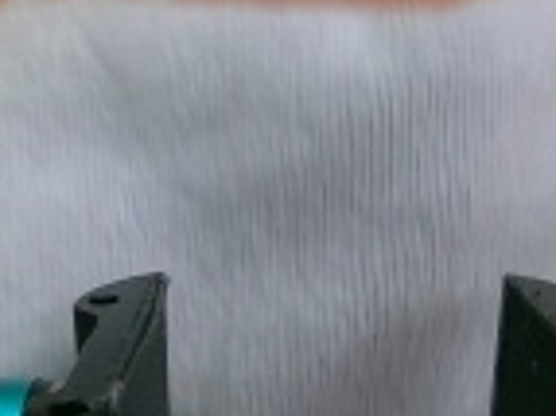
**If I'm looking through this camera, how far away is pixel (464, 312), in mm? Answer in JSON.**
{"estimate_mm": 180}

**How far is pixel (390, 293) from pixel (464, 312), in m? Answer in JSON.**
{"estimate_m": 0.017}

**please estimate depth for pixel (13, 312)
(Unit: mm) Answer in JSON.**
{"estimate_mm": 164}

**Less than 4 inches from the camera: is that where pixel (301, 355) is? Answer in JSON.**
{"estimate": false}

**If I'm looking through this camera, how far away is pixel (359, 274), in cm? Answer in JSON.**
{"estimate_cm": 17.8}

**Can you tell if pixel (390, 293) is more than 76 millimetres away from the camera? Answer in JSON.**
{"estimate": true}

